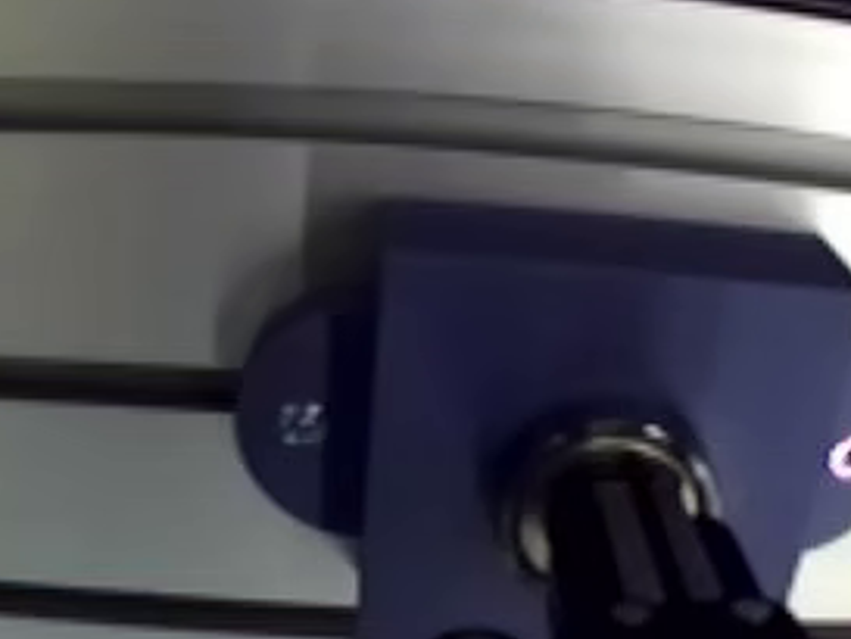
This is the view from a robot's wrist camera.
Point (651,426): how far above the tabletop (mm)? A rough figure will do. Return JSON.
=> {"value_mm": 29}
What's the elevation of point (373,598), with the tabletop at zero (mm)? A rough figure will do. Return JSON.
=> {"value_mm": 26}
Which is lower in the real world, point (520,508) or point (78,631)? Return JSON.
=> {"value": "point (78,631)"}
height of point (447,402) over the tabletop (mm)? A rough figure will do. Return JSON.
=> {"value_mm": 25}
